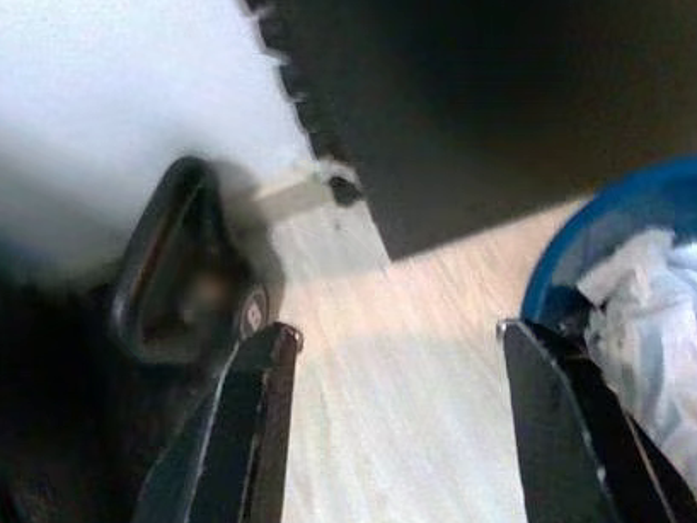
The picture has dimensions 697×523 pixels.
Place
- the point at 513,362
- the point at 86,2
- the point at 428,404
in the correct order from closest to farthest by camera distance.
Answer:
the point at 513,362 < the point at 86,2 < the point at 428,404

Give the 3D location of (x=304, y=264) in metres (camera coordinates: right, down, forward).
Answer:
(-0.055, 0.003, 0.848)

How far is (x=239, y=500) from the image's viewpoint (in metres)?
0.070

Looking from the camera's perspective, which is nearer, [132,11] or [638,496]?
[638,496]

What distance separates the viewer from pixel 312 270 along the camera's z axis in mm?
842

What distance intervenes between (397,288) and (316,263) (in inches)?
4.24

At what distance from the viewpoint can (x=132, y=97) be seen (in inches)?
24.11

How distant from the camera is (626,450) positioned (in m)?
0.077

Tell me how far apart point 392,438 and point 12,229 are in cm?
47.1

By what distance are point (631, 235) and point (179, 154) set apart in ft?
1.458

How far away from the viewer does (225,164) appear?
0.752 m

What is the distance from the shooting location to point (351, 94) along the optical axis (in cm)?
50.4

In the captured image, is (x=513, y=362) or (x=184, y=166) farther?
(x=184, y=166)

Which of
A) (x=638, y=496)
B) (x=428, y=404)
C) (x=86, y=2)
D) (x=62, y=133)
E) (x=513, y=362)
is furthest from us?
(x=428, y=404)

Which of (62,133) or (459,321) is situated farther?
(459,321)

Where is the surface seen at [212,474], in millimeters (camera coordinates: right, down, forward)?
(-14, 22, 72)

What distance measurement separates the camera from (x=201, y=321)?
709 millimetres

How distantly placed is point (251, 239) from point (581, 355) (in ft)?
2.612

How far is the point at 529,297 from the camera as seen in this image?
1.567ft

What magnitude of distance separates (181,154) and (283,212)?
0.177 metres

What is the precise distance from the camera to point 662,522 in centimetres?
7.0

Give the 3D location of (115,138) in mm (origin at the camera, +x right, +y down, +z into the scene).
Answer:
(-226, -119, 659)

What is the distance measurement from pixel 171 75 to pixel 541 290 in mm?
366
